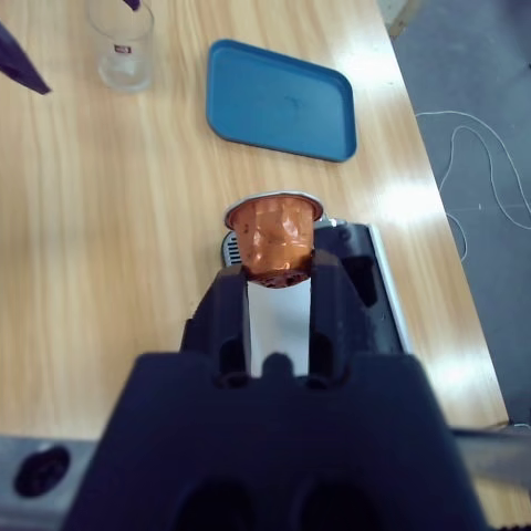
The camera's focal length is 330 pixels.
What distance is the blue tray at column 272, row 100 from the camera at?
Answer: approximately 50.2 centimeters
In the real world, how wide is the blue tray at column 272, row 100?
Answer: approximately 23.4 centimeters
